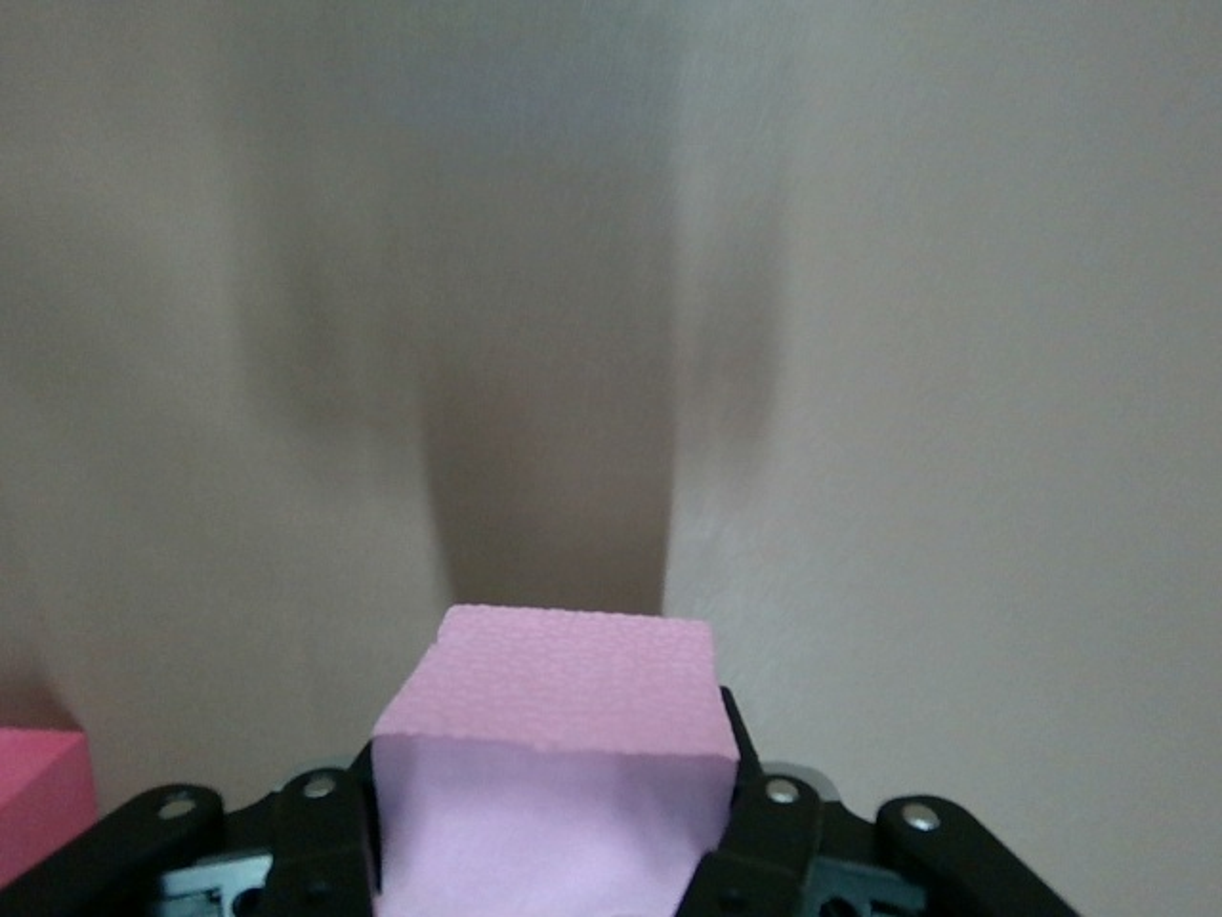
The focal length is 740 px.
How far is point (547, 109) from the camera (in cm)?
18.7
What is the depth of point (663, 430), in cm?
20.7
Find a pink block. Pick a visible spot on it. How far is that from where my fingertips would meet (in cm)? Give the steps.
Where the fingertips would meet: pixel (570, 746), depth ≈ 16.4 cm
Pink block: pixel (558, 753), depth ≈ 11.5 cm
Forward = object depth - fingertip depth = 11.5 - 16.4 = -4.9 cm
Right of the fingertips ≈ 0.1 cm
Down from the fingertips ≈ -1.8 cm
Distance = √(forward² + right² + down²) = √((-4.9)² + 0.1² + (-1.8)²) = 5.2 cm
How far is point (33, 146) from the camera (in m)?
0.190
